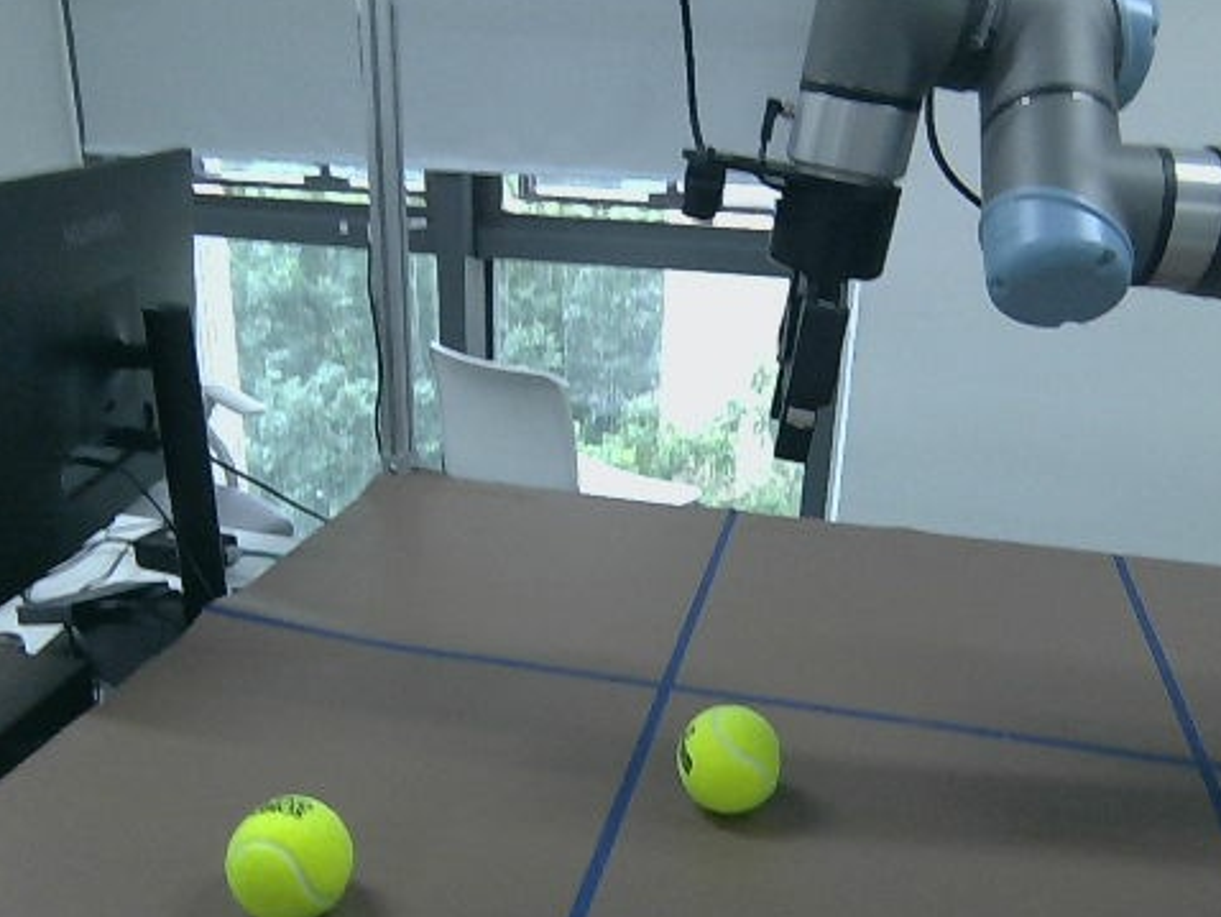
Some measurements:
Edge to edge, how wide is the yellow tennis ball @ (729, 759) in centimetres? around 7.1 cm
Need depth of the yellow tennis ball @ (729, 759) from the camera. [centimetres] around 81.0 cm
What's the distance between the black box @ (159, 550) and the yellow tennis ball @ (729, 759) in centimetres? around 62.9 cm
